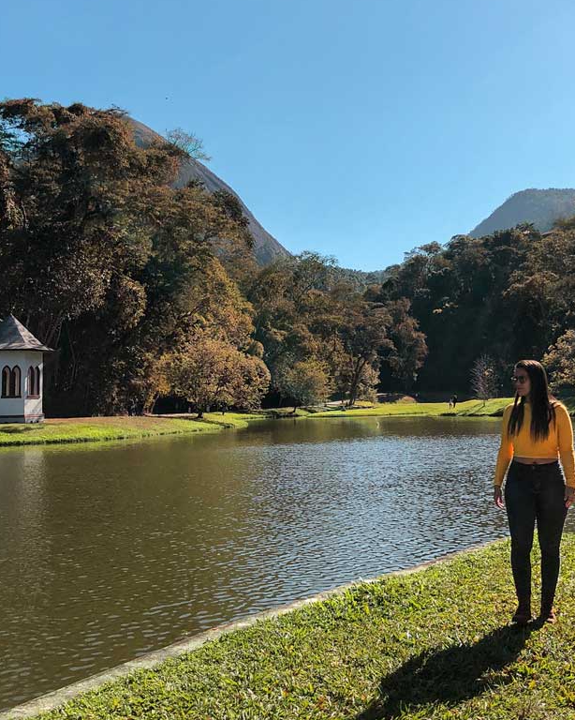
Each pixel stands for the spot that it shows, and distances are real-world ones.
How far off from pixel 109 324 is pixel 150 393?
559 cm

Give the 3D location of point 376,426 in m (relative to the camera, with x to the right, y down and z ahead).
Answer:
(5.51, 4.06, 42.12)

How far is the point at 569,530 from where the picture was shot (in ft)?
31.1

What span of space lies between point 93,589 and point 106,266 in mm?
30071

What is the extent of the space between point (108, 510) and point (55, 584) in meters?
4.54

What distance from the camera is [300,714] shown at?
12.4ft

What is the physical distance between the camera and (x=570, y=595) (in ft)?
18.8

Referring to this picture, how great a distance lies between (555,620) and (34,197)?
34.3 meters

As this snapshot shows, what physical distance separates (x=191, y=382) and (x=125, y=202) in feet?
38.3

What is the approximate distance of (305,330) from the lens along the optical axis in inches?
2501

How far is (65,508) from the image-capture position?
12.3 m

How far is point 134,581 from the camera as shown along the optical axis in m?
7.59

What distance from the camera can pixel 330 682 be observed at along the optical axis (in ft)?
13.7

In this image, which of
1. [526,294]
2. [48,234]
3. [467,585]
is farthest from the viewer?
[526,294]

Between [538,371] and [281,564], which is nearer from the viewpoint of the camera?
[538,371]

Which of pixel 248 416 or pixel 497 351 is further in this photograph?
pixel 497 351

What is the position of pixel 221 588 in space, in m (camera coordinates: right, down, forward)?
(-0.71, 2.43, 7.29)

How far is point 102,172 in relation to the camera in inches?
1332

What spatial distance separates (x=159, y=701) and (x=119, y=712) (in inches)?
9.4

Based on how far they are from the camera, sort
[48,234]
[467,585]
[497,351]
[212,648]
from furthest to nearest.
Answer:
1. [497,351]
2. [48,234]
3. [467,585]
4. [212,648]

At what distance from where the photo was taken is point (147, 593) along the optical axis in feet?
23.4

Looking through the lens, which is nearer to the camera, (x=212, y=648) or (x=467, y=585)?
(x=212, y=648)

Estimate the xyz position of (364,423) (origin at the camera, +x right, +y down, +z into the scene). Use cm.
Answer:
(519, 425, 4596)
